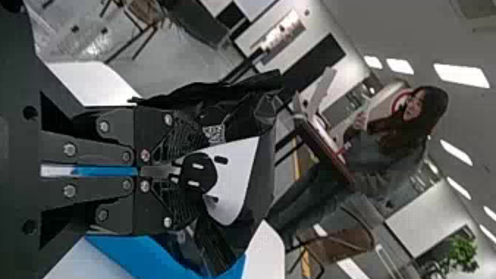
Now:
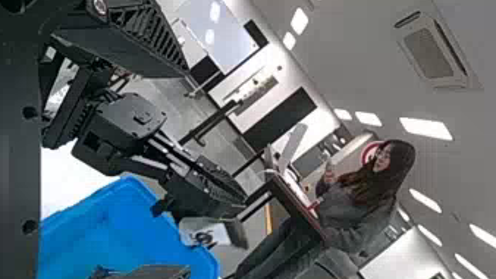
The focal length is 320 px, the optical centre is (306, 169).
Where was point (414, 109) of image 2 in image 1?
[450, 54]
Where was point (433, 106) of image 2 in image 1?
[471, 51]
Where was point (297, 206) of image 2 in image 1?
[325, 151]
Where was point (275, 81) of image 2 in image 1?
[302, 27]
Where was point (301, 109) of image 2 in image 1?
[330, 57]
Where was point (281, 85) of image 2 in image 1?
[308, 32]
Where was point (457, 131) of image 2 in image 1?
[495, 78]
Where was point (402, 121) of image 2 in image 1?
[436, 68]
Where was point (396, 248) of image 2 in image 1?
[423, 200]
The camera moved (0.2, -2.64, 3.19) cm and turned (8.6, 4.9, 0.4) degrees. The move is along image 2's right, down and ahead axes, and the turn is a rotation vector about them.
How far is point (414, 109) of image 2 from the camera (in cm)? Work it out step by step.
In image 1: (450, 54)
Lens distortion: small
Without the rotation = (450, 54) rotated by (-8.6, -4.9, -0.4) degrees = (413, 108)
Disparity in x = 413 - 414 = -1 px, too small to triangulate
Depth ≈ 417.3 cm
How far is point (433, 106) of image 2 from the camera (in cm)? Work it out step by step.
In image 1: (471, 51)
Lens distortion: small
Without the rotation = (471, 51) rotated by (-8.6, -4.9, -0.4) degrees = (431, 105)
Disparity in x = 431 - 433 = -2 px, too small to triangulate
Depth ≈ 371.1 cm
